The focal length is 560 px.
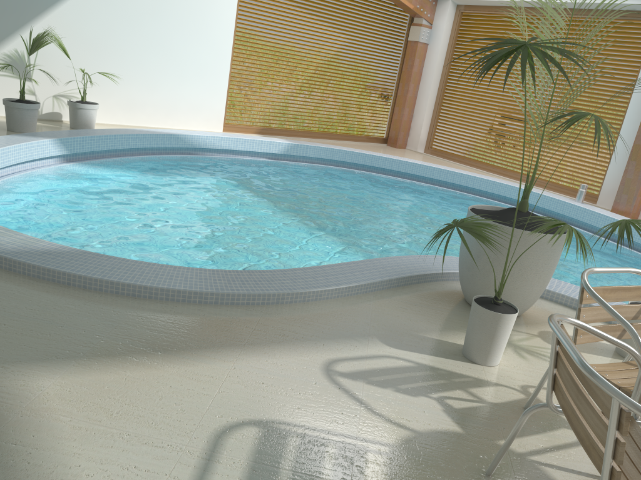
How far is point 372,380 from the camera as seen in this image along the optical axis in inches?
106

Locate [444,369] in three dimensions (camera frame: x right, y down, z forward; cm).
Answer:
(65, 68, 291)

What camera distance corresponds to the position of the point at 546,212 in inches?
347

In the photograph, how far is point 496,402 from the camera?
2684 mm

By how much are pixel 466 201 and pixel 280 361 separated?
6762mm

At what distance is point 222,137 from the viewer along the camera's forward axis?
29.0 feet

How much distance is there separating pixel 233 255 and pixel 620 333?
305cm

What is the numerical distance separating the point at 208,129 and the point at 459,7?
222 inches

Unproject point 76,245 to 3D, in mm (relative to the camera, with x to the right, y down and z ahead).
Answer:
(-1913, 47, 4356)

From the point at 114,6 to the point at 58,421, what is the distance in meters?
7.43

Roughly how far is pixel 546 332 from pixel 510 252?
62 cm

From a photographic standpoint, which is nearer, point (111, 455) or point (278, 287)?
point (111, 455)

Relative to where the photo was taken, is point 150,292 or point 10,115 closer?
point 150,292

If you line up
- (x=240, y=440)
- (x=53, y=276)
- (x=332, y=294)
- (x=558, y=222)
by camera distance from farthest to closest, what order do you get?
(x=332, y=294) > (x=53, y=276) > (x=558, y=222) > (x=240, y=440)

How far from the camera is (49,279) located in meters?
3.11

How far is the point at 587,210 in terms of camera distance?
8.14m

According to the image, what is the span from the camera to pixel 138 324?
2.82 meters

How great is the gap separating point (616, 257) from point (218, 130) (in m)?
6.44

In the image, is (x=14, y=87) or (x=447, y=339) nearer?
(x=447, y=339)

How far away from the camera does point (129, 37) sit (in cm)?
823

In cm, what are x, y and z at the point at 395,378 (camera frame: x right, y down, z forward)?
(37, 69, 274)

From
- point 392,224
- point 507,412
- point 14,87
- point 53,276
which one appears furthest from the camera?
point 14,87

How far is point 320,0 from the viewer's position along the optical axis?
10.5 meters
